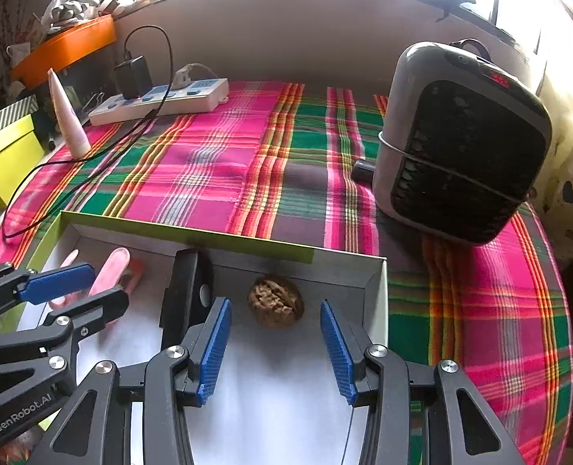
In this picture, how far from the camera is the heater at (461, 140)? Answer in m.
Roughly 0.107 m.
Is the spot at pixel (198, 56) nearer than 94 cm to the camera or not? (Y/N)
Y.
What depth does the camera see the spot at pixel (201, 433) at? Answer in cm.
Roughly 9.3 cm.
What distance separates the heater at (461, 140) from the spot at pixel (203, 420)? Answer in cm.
Roughly 20.7 cm.
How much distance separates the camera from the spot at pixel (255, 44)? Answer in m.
Roughly 0.364 m.
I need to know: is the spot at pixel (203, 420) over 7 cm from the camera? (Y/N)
Y.
